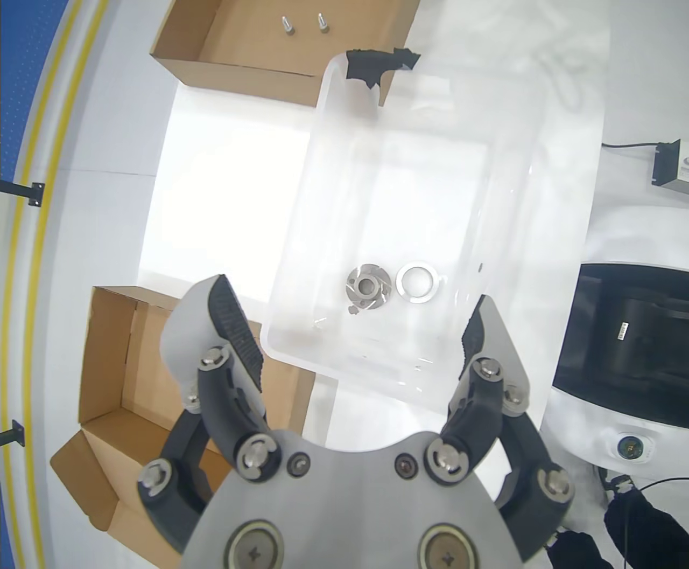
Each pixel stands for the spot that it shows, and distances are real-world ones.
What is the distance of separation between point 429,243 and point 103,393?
0.531 m

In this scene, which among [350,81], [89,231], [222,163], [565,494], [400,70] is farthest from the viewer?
[89,231]

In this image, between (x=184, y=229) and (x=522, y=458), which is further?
(x=184, y=229)

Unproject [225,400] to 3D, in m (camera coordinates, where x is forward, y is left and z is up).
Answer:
(0.072, 0.034, -0.032)

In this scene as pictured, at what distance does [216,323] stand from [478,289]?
11.40 inches

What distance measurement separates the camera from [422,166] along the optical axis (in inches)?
12.29

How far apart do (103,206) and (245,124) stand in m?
1.358

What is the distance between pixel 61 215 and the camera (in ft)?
4.225

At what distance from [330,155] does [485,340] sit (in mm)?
290

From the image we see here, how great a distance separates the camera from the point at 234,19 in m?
0.354

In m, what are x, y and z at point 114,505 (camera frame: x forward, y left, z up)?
(0.421, 0.418, -0.399)

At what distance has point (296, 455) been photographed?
0.061m

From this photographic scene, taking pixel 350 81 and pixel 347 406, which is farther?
pixel 347 406

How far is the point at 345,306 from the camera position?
33.4 cm

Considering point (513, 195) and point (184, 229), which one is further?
point (184, 229)

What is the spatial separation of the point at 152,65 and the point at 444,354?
172.9 cm

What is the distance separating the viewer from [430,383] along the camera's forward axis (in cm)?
27.1

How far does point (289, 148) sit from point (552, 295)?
372mm

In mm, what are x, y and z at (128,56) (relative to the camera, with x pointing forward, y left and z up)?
(1165, 1081, 1154)

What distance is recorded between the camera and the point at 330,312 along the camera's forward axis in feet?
1.108

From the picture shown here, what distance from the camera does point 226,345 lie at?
86 mm

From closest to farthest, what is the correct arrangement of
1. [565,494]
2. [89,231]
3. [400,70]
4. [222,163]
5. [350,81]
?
[565,494] < [350,81] < [400,70] < [222,163] < [89,231]

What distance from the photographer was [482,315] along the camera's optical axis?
10.7cm
